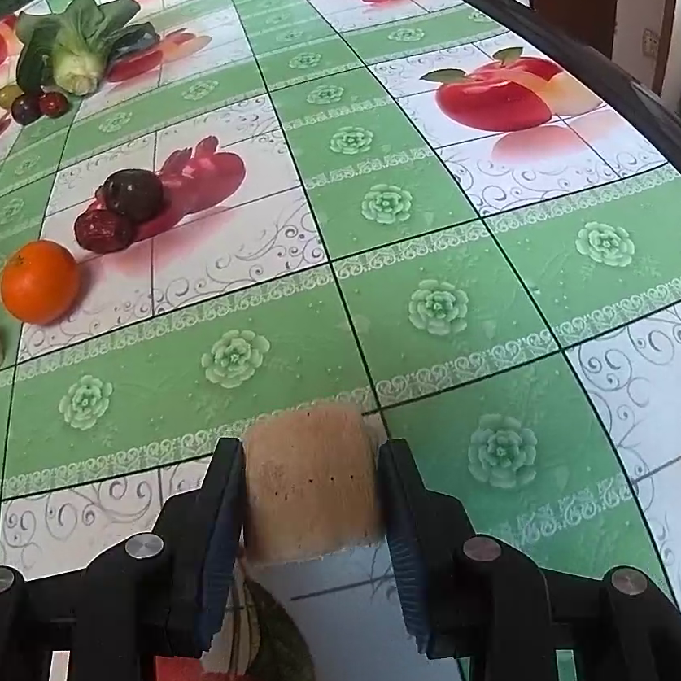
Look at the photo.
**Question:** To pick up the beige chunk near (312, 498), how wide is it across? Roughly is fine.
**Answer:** 3 cm

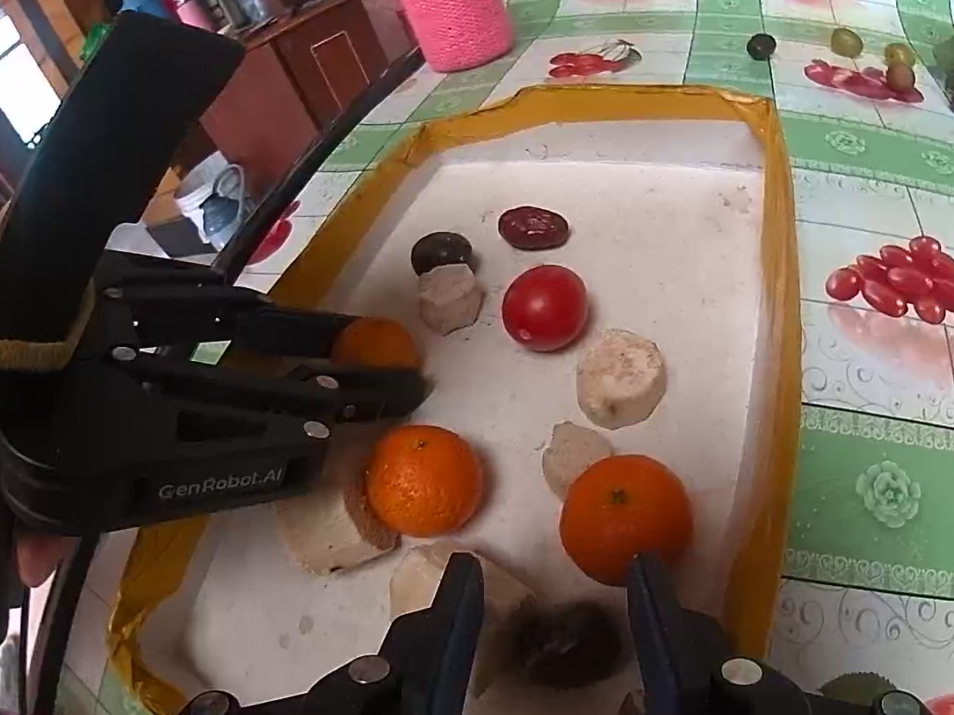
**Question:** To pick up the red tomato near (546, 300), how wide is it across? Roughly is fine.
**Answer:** 3 cm

